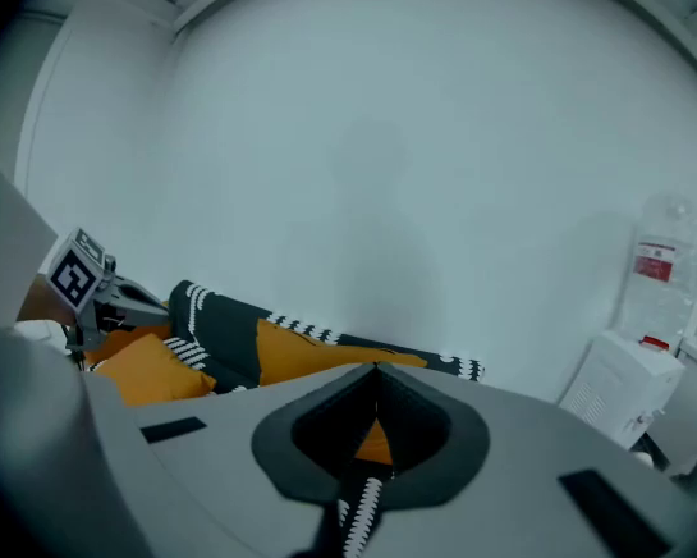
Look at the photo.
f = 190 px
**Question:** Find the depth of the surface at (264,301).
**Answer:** The camera is 75.6 cm from the surface at (264,301).

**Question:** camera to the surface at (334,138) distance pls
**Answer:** Approximately 48.9 cm.

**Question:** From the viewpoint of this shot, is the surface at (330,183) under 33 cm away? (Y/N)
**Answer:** N

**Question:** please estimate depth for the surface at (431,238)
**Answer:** I'd estimate 48.0 cm.

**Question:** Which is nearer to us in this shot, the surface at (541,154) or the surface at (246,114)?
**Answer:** The surface at (541,154) is closer to the camera.

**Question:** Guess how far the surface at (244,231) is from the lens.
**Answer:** 69.4 cm or so.

